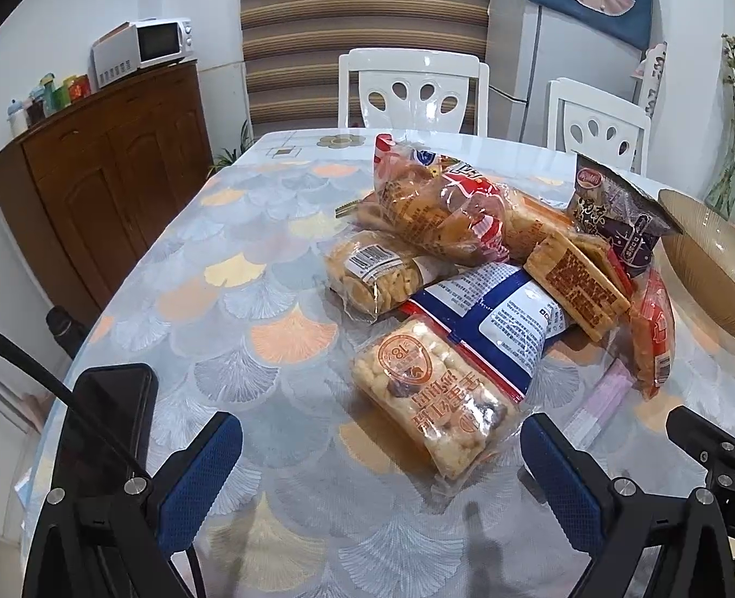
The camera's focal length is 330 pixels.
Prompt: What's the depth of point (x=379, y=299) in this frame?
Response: 20.0 cm

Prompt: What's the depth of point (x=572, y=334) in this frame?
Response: 21.1 cm

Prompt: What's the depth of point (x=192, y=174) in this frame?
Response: 145.0 cm

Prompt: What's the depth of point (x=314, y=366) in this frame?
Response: 19.6 cm

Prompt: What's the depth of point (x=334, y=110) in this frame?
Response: 160.7 cm

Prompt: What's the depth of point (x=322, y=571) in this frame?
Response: 11.2 cm

